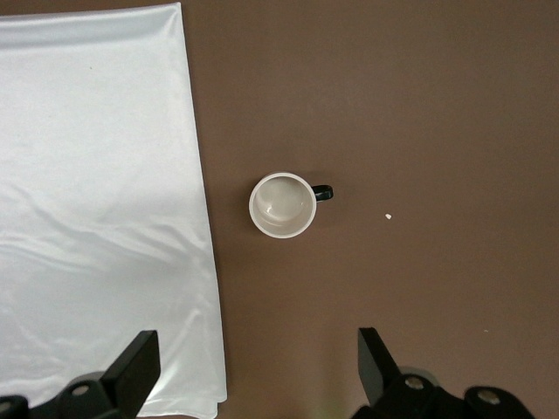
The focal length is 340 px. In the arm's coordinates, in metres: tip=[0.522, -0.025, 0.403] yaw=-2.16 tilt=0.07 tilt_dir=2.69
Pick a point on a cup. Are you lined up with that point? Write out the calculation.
Cup: at (282, 204)
Going straight down, the gripper lands at: (270, 202)
Gap right in the image ≈ 0.020 m
Gap up in the image ≈ -0.005 m
Image right, in the arm's axes = (cos(yaw), sin(yaw)) = (cos(-2.16), sin(-2.16)) = (-0.556, -0.831)
Image up, in the arm's axes = (-sin(yaw), cos(yaw)) = (0.831, -0.556)
Move = gap right × image right + gap up × image up = 0.020 × (-0.556, -0.831) + (-0.005) × (0.831, -0.556) = (-0.015, -0.014) m
Target = tip + move = (0.522, -0.025) + (-0.015, -0.014) = (0.507, -0.039) m
Length of the move = √((-0.015)² + (-0.014)²) = 0.021 m
Lined up (within 0.02 m)? 0.021 ≥ 0.02, so no
